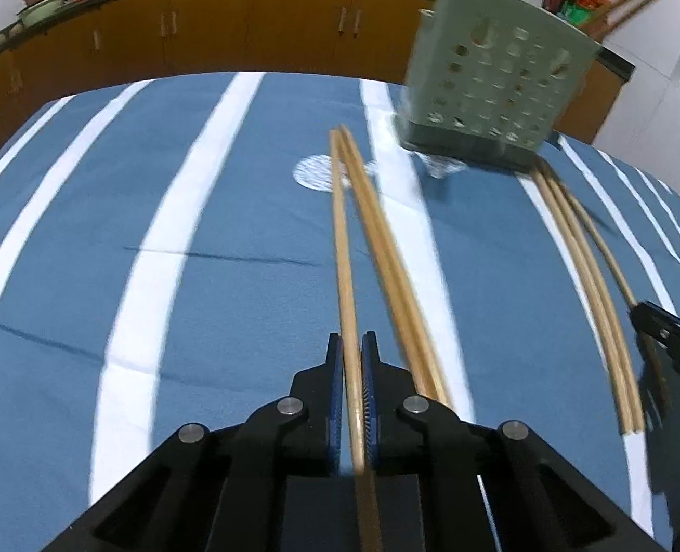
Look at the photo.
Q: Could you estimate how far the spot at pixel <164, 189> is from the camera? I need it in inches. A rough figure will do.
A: approx. 7 inches
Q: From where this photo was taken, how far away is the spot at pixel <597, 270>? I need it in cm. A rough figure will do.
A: approx. 18 centimeters
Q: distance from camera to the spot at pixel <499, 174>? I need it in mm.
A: approx. 241 millimeters
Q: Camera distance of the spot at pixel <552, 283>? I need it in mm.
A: approx. 176 millimeters
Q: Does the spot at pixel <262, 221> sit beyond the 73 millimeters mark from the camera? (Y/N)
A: Y
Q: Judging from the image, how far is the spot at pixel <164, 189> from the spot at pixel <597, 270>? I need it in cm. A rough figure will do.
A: approx. 31 centimeters
